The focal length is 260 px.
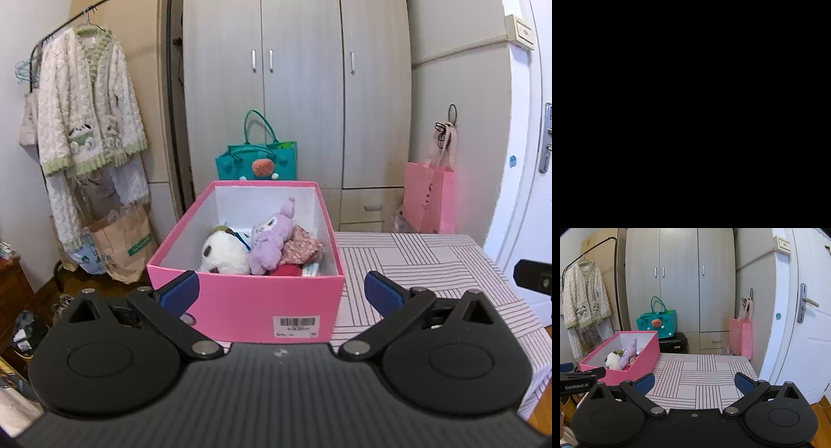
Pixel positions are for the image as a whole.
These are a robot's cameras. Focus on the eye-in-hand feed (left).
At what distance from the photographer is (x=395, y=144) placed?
112.0cm

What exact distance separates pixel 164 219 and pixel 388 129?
4.164 ft

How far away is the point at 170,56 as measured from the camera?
37.24 inches

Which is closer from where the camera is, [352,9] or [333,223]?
[352,9]

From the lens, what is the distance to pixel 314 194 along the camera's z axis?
0.485 metres

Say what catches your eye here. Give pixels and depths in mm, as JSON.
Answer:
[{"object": "toys", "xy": [261, 241], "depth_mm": 355}, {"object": "pink box", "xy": [249, 303], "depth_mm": 247}]

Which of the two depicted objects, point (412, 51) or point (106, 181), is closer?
point (412, 51)

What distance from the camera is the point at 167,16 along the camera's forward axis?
91.0 cm

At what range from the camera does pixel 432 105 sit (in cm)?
89.6

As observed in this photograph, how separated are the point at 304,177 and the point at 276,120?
0.293 meters

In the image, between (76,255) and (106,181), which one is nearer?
(76,255)

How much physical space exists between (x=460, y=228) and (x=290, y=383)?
94.1 centimetres

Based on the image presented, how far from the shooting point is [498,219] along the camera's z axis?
0.560m

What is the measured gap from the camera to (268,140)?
3.579 ft

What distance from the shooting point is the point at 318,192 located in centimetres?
45.3

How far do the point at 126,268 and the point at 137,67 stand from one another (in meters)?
0.993

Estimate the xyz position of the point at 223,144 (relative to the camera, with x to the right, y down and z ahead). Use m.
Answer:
(-0.245, -0.304, 1.094)

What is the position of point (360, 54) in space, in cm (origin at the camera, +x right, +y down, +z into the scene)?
(35.6, -70.2, 94.3)
